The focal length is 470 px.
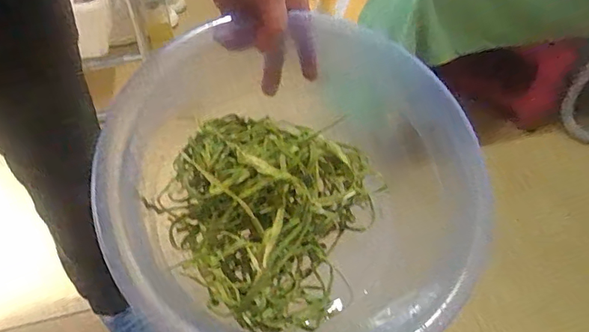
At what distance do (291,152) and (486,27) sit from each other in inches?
25.65

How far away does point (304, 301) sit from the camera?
1.461ft

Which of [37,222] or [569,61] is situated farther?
[37,222]

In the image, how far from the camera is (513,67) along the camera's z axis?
0.844 meters

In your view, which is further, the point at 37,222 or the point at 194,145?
the point at 37,222

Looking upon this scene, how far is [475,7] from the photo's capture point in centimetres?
95.4

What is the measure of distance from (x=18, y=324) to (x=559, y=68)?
1087mm

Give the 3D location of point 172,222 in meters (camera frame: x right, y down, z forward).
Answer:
(-0.113, 0.054, 0.443)

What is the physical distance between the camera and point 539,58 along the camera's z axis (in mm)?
750

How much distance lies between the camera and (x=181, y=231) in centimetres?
45.7

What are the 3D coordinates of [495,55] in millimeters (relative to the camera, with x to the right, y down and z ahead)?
(376, -206, 879)

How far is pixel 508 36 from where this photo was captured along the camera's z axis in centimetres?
83.0

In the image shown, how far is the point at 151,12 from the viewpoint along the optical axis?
4.621ft

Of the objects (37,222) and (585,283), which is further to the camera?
(37,222)

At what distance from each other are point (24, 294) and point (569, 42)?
4.465 feet

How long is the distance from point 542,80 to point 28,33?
71.8 cm

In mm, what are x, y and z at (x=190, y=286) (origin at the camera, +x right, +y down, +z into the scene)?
(-92, 107, 417)

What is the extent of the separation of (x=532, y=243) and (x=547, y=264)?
0.063 metres

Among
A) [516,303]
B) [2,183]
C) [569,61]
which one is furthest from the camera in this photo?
[2,183]

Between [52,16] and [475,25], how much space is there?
0.759 meters

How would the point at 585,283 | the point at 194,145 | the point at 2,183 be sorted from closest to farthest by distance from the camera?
the point at 194,145, the point at 585,283, the point at 2,183

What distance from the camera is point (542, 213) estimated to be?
0.900 m

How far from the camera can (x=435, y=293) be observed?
1.271 feet
